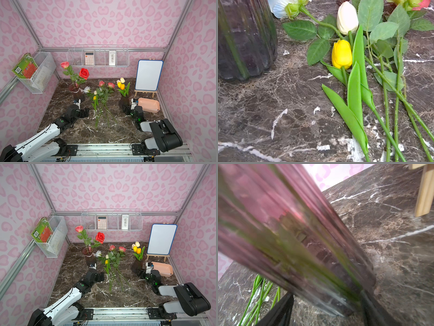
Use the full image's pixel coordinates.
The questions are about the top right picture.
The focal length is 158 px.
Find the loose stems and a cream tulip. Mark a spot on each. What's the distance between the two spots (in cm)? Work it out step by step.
Loose stems: at (394, 143), depth ~ 22.8 cm
Cream tulip: at (347, 18), depth ~ 26.7 cm
Difference in the image plane ~ 19.8 cm
Depth difference = 26.7 - 22.8 = 3.9 cm
Straight-line distance = sqrt(difference in the image plane**2 + depth difference**2) = sqrt(19.8**2 + 3.9**2) = 20.2 cm
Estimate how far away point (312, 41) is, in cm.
27.3
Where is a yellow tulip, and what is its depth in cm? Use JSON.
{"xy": [341, 54], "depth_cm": 24.6}
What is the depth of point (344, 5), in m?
0.263
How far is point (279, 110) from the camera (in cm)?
21.8
